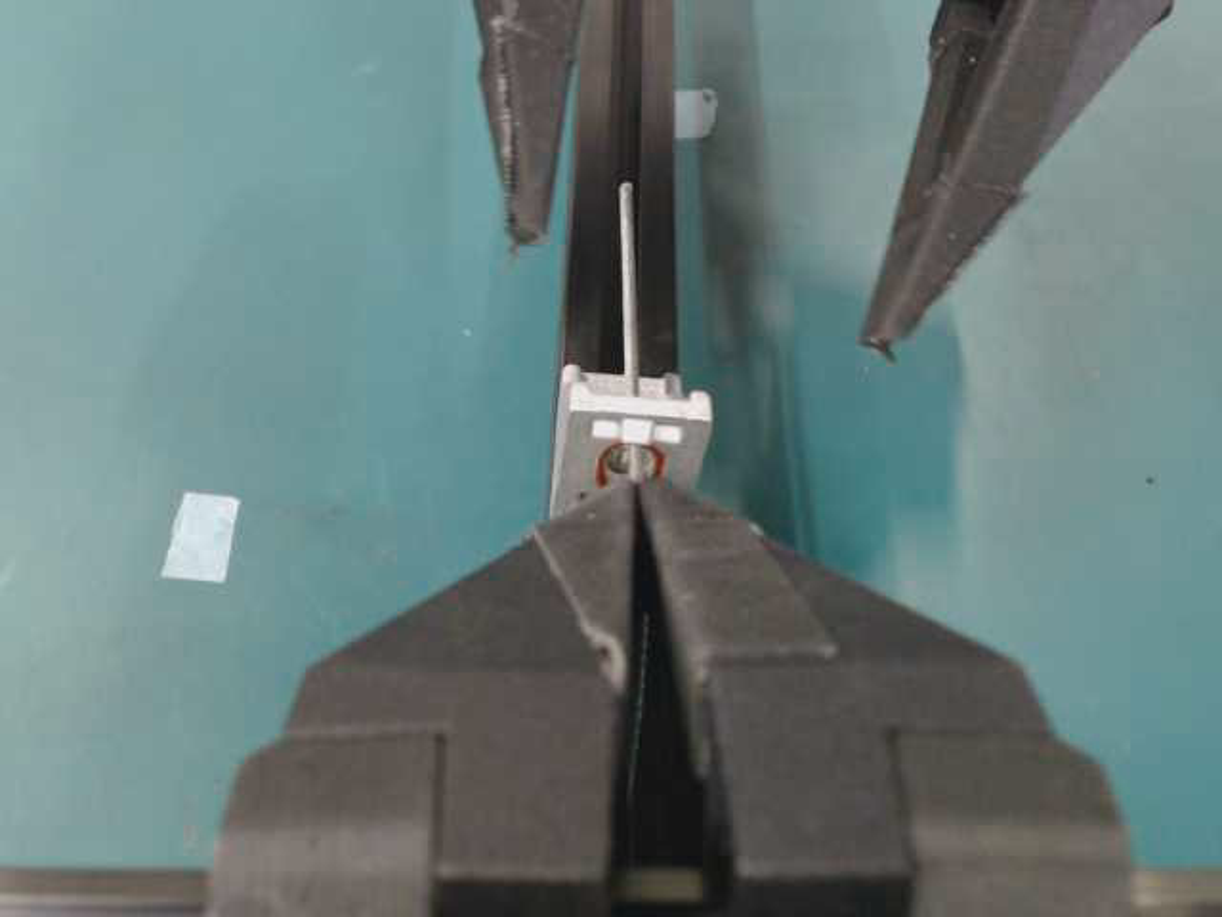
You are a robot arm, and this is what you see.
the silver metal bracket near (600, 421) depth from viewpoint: 16.5 cm.
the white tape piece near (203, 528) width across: 1.1 cm.
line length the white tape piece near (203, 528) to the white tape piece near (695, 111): 15.9 cm.
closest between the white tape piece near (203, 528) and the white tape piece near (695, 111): The white tape piece near (203, 528).
